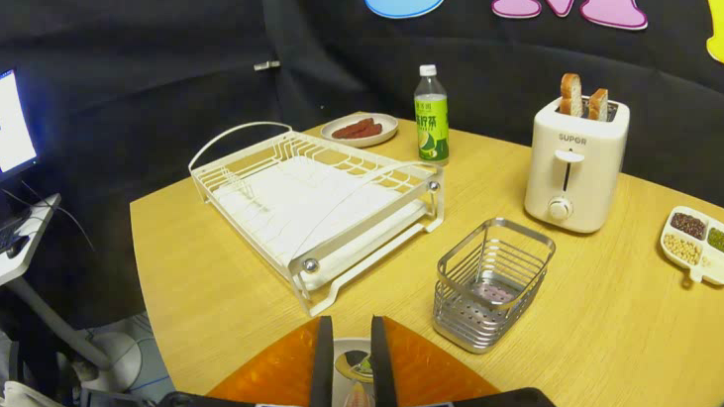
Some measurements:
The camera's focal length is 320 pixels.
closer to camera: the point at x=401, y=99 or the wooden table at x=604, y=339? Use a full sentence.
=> Measured from the camera, the closer of the point at x=401, y=99 and the wooden table at x=604, y=339 is the wooden table at x=604, y=339.
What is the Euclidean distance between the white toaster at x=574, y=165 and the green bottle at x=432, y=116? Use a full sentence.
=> Taking depth into account, the white toaster at x=574, y=165 and the green bottle at x=432, y=116 are 0.277 m apart.
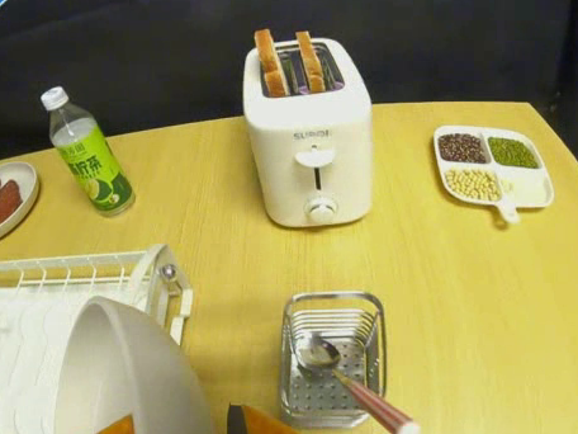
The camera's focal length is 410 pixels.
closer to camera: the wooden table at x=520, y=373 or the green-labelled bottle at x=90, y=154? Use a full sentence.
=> Measured from the camera, the closer of the wooden table at x=520, y=373 and the green-labelled bottle at x=90, y=154 is the wooden table.
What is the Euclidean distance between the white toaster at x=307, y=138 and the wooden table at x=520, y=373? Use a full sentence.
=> Taking depth into account, the white toaster at x=307, y=138 and the wooden table at x=520, y=373 are 0.326 m apart.
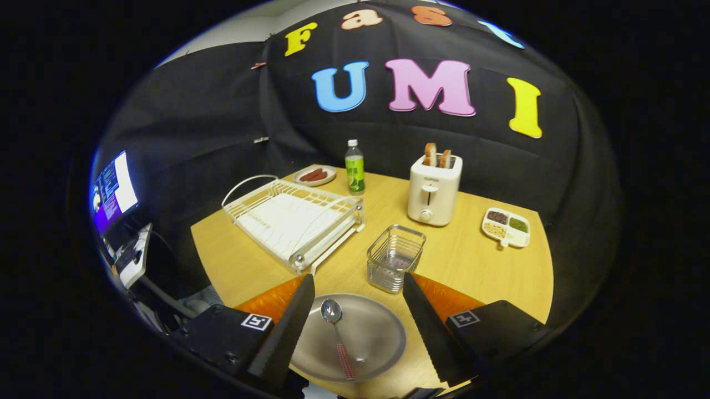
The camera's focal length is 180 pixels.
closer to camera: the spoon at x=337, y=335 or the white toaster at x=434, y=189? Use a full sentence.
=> Measured from the camera, the closer of the spoon at x=337, y=335 and the white toaster at x=434, y=189 is the spoon.
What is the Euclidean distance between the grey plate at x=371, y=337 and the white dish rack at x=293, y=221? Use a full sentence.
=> Taking depth into account, the grey plate at x=371, y=337 and the white dish rack at x=293, y=221 are 0.410 m apart.
